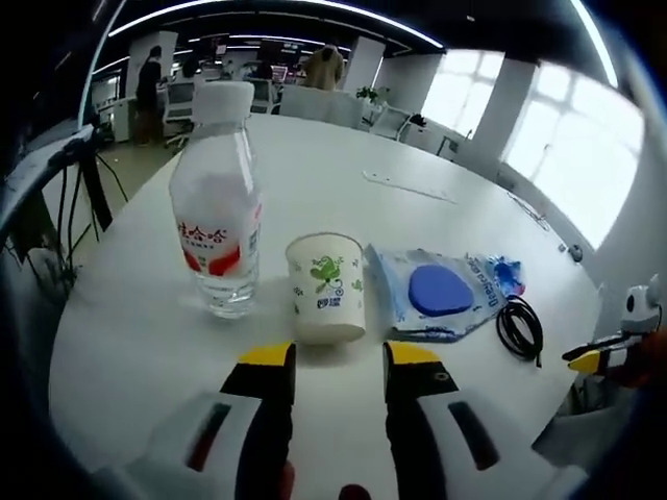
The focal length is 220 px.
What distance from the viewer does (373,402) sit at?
5.78 inches

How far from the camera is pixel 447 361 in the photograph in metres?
0.190

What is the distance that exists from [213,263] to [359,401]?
14.9 centimetres

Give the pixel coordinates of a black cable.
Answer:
(520,325)

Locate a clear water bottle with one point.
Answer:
(219, 207)

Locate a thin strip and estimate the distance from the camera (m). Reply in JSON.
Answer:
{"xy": [406, 186], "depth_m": 0.512}

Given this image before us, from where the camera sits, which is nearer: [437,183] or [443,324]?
[443,324]

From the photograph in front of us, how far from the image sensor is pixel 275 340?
169 mm

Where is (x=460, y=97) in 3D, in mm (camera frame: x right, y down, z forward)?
(2135, -2673, 2774)

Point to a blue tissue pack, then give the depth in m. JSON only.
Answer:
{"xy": [505, 273], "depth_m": 0.328}

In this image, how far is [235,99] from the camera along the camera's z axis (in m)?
0.075

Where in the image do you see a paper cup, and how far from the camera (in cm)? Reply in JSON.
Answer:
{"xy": [326, 288], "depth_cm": 15.4}

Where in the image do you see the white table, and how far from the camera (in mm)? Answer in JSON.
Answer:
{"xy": [344, 177], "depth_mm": 448}

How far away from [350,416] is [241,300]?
0.126m

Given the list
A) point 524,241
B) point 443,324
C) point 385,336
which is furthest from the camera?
point 524,241

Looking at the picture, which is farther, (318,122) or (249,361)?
(318,122)

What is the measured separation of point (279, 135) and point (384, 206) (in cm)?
40.6

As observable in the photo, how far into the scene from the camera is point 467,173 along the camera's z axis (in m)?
1.047

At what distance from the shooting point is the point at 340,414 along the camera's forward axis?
0.134m

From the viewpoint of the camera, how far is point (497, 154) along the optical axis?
2.200 metres

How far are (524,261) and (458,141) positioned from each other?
3.261 m

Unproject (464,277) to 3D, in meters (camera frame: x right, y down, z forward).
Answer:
(0.184, 0.043, 0.286)

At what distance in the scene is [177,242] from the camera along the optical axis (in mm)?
208
